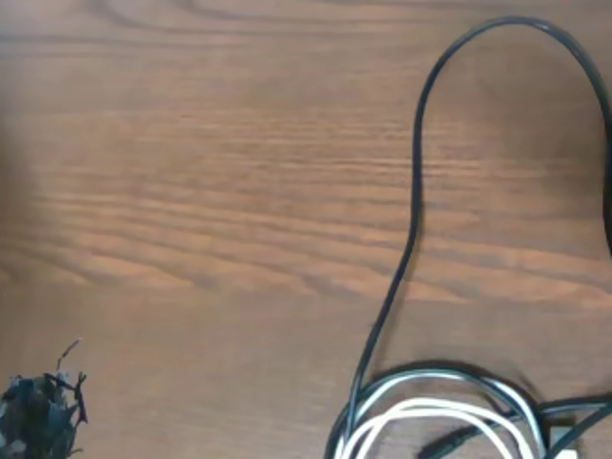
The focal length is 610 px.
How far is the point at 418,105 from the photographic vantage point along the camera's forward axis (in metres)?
0.40

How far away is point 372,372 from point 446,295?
2.48 inches

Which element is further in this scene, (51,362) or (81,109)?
(81,109)

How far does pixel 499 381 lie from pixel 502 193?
111 mm

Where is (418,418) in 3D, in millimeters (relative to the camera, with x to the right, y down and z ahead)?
(64, 107, 340)

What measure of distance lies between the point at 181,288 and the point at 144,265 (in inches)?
1.44

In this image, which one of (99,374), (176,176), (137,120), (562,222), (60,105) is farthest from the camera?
(60,105)

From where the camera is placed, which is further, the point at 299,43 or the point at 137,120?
the point at 137,120

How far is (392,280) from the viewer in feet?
1.21

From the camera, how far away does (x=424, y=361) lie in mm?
347

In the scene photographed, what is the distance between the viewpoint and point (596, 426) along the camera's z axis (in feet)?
1.00

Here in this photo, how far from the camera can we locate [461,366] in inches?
13.35

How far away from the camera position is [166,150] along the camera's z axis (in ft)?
1.52

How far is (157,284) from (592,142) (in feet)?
0.98

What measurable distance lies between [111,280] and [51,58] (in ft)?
0.74

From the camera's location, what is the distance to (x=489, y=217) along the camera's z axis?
35.8 cm

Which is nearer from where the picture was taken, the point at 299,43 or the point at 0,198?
the point at 299,43

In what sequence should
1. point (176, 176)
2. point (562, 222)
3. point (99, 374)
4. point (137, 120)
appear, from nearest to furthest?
point (562, 222) < point (99, 374) < point (176, 176) < point (137, 120)

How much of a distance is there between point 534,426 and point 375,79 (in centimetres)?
24.4

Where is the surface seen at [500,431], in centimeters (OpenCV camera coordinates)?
(10.6, 10.9, 32.2)

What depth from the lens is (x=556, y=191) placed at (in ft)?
1.14

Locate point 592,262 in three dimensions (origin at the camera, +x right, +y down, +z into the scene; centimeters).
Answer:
(16.1, 1.8, 32.9)

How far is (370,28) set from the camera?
1.415 feet
